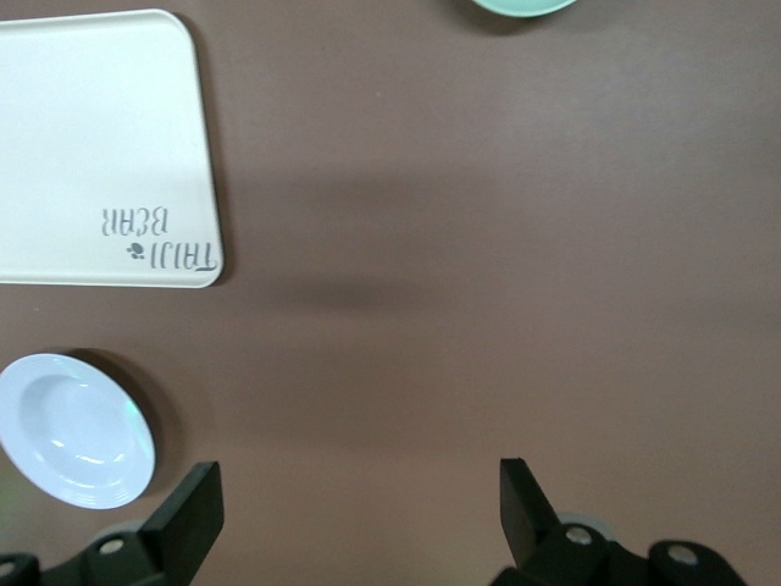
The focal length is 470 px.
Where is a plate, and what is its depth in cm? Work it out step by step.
Pixel: (75, 431)
Opposite edges: (8, 366), (137, 496)
Apparent size = √((137 − 8)² + (496 − 366)²) = 183 px
Actual size ≈ 21.8 cm
Depth = focal length × actual size / apparent size = 470 × 21.8 / 183 = 56.0 cm
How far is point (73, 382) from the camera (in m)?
0.570
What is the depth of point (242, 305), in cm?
51.3
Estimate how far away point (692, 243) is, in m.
0.410
